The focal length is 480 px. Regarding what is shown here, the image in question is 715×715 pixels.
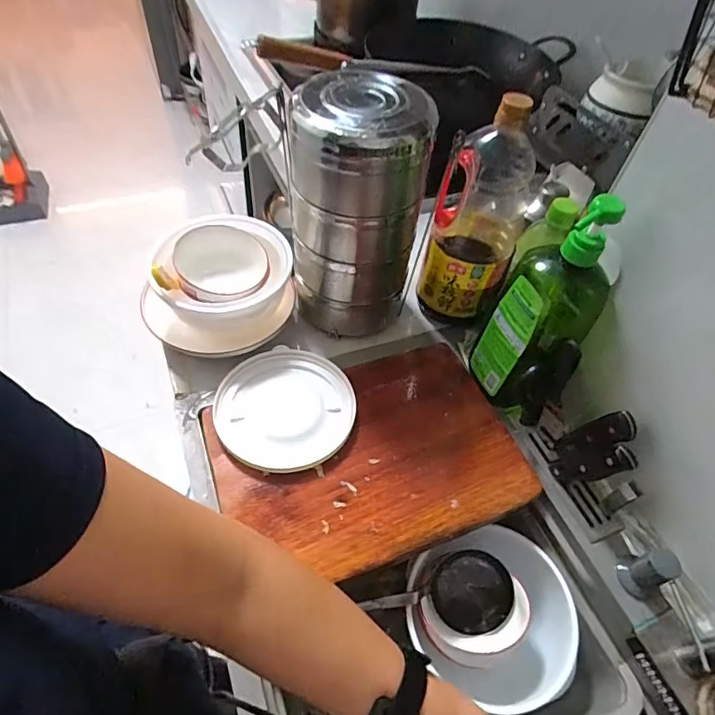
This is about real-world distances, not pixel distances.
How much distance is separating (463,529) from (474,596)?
8.9 cm

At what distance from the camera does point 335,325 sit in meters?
0.64

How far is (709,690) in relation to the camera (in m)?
0.43

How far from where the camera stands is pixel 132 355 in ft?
5.48

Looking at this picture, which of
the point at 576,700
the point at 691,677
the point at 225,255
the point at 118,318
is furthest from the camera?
the point at 118,318

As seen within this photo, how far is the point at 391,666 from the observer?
31.3 centimetres

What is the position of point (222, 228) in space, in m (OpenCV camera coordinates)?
(-0.176, -0.168, 0.625)

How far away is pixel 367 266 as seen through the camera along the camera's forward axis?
1.842 ft

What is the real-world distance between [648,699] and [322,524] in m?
0.36

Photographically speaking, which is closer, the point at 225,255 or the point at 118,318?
the point at 225,255

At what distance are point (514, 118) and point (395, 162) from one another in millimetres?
145

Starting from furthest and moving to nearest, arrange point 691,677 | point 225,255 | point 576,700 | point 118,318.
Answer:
point 118,318 > point 225,255 > point 576,700 > point 691,677

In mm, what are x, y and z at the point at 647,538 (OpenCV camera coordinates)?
(319, 200, 528)

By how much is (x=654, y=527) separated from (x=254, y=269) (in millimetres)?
558

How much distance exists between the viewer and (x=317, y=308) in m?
0.63

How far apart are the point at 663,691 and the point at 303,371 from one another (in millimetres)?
492

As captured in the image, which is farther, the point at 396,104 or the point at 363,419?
the point at 363,419

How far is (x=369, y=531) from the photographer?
49.8 centimetres

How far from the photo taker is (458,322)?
0.69m

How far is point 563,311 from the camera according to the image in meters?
0.47

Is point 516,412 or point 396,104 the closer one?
point 396,104

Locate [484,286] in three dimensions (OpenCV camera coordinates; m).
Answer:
(0.167, -0.093, 0.628)

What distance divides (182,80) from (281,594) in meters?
2.40
